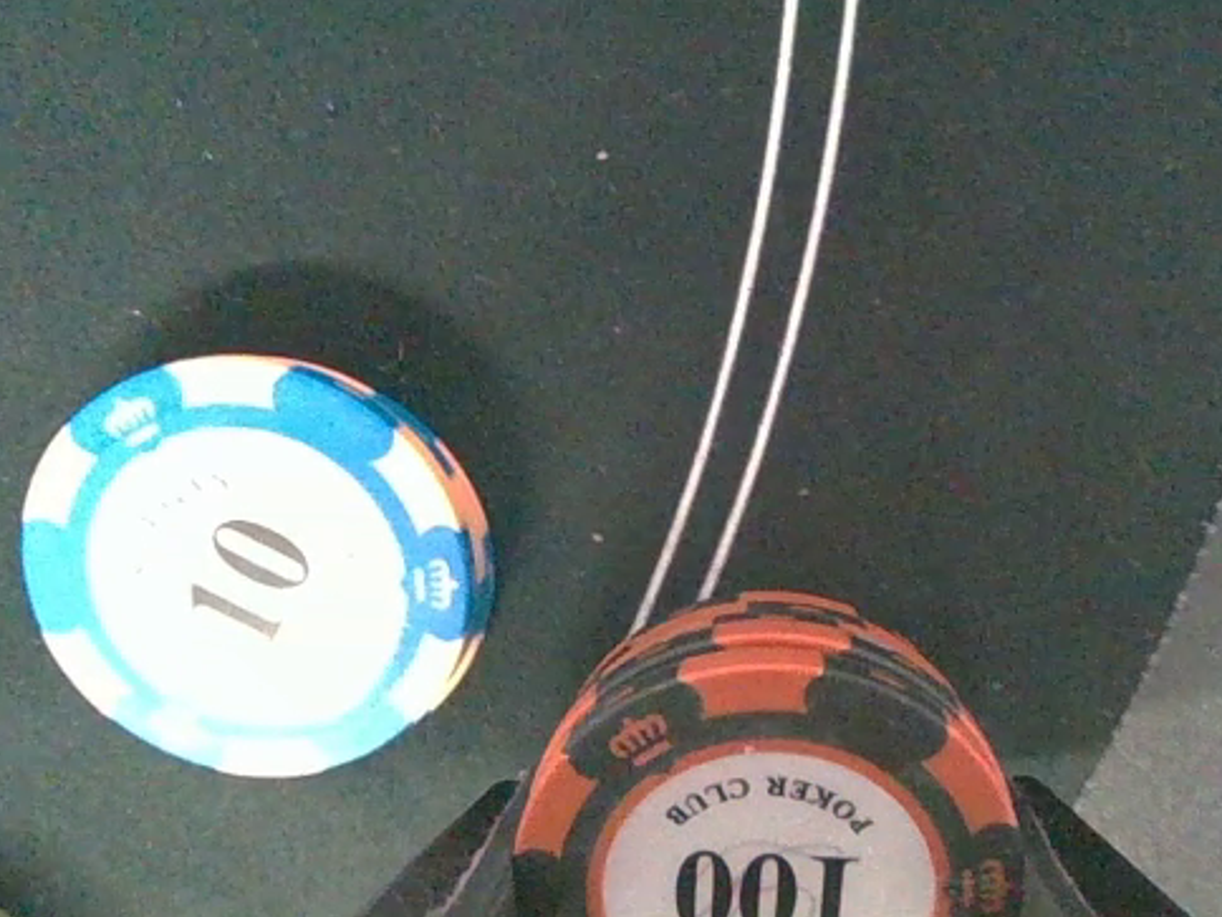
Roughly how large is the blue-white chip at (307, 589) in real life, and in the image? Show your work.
True size ≈ 4.1 cm
Opposite edges: (44, 458), (466, 669)
Size in pixels = √((466 - 44)² + (669 - 458)²) = 472 px
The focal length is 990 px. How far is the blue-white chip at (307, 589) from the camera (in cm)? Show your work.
Distance = focal length · true size / size in pixels = 990 · 4.1 / 472 = 8.6 cm
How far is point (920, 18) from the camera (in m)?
0.087
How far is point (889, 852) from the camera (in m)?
0.075
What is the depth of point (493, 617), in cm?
10.1
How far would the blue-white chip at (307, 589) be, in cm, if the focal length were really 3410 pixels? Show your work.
Distance = focal length · true size / size in pixels = 3410 · 4.1 / 472 = 29.6 cm
